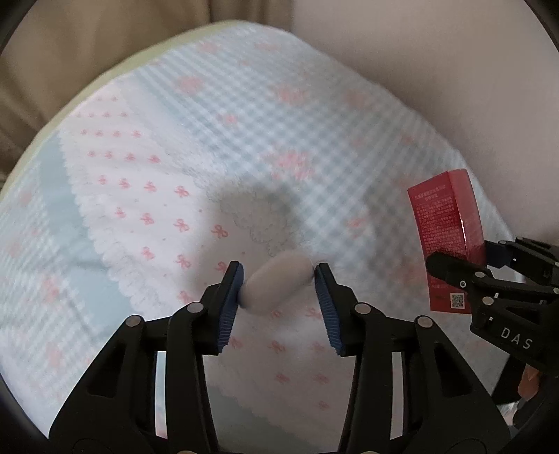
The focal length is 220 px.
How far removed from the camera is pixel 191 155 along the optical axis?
21.2cm

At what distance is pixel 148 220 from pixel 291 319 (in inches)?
6.47

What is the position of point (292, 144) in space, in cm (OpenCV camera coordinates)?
(1.5, -7.8, 23.1)

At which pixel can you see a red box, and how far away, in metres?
(445,226), 0.113 metres

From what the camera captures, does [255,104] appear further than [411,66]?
No

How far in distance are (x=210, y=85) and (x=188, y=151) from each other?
4.55 inches

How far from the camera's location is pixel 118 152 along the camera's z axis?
20.2 centimetres

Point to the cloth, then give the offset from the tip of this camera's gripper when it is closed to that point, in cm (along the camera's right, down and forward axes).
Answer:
[245,139], offset (-3.7, -11.8, 9.5)

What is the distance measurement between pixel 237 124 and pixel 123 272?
0.666ft

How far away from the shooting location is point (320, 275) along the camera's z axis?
0.10 meters

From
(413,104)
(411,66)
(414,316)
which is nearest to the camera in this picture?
(414,316)

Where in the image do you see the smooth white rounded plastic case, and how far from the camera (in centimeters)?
(276, 280), 10.3 centimeters

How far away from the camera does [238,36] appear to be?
1.011ft

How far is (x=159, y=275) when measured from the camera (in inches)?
6.72

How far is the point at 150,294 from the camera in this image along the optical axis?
0.16 meters

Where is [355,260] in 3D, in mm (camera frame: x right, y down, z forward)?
(75, 45, 198)

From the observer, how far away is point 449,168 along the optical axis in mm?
254

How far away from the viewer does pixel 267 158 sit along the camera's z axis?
22.1 cm

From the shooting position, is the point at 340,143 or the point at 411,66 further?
the point at 411,66

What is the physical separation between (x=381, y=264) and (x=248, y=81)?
28.7cm
